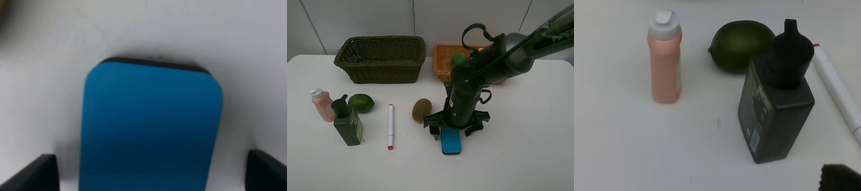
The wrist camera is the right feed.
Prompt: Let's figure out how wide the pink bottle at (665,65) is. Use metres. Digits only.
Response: 0.030

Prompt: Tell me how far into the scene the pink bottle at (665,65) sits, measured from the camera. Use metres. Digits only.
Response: 0.381

